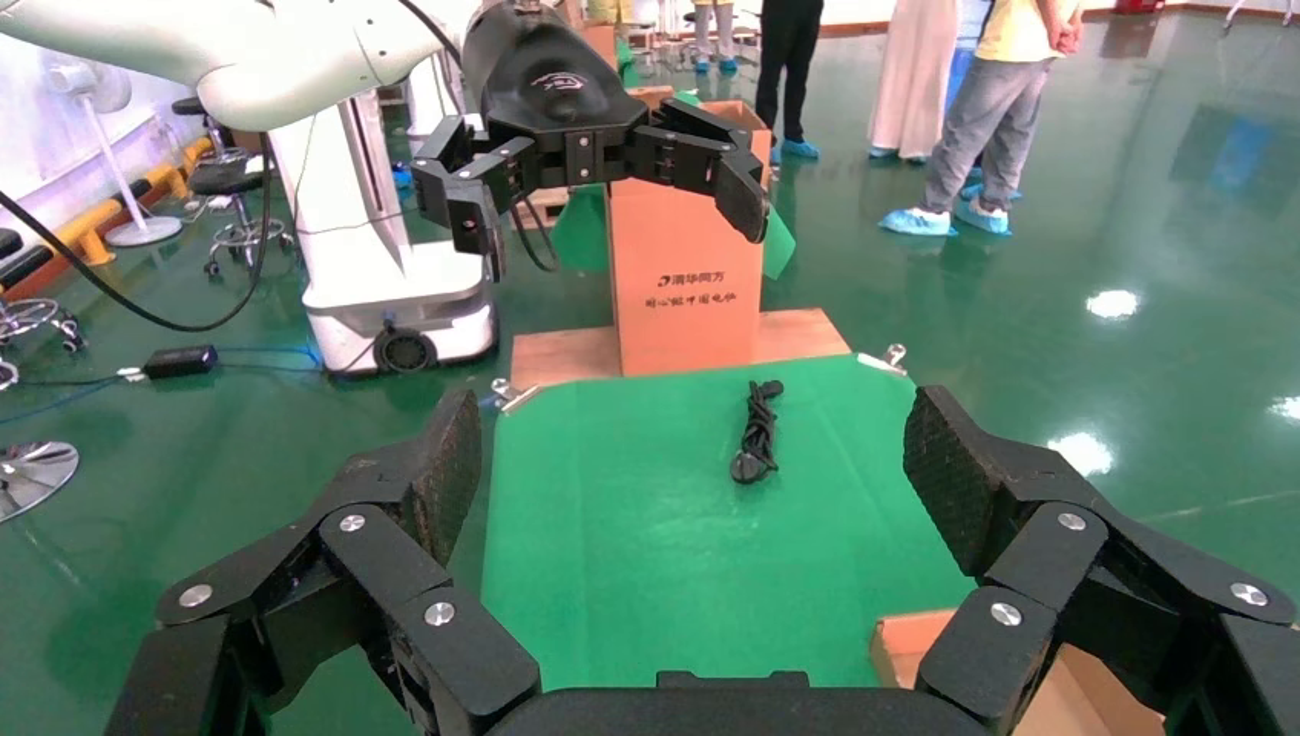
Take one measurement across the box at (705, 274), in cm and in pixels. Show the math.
Physical size ~ 31.5 cm
Edges: (612, 278), (761, 272)
Apparent size = sqrt((761 - 612)**2 + (278 - 272)**2) = 149 px
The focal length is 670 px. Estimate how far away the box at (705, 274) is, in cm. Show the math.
Depth = focal length * physical size / apparent size = 670 * 31.5 / 149 = 141.6 cm
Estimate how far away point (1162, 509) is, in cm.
136.7
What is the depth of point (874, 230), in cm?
255.1
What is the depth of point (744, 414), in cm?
94.4
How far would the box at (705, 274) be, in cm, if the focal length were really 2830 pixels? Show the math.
Depth = focal length * physical size / apparent size = 2830 * 31.5 / 149 = 598.3 cm
